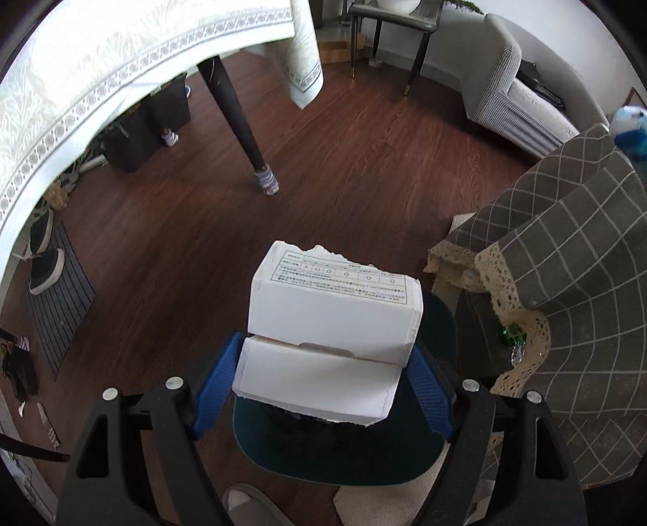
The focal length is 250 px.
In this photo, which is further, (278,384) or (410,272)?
(410,272)

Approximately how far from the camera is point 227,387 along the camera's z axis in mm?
91

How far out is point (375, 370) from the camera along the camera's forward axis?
0.337 feet

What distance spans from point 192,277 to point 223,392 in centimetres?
54.8

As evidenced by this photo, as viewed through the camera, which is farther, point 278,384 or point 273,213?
point 273,213

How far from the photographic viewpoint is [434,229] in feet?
2.11

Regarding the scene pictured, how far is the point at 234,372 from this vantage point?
10.1cm

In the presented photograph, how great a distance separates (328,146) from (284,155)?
5.99 inches

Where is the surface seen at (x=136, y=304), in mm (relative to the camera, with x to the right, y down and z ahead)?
(-485, 96, 516)

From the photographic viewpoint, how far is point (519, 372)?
18.2 cm

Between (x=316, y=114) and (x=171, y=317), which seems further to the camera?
(x=316, y=114)

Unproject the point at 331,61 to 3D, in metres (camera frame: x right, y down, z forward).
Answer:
(0.060, -1.229, 1.101)

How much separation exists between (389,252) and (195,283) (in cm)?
48.4

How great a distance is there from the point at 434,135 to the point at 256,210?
770 mm

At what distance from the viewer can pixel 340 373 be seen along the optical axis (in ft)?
0.34

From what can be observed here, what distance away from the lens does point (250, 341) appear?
0.11 m

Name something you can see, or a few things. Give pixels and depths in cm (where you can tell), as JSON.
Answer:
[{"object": "torn box", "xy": [329, 336], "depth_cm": 10.6}, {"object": "grey cloth", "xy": [587, 283]}, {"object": "dark green bin", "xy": [336, 457]}]

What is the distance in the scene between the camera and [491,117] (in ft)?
2.30
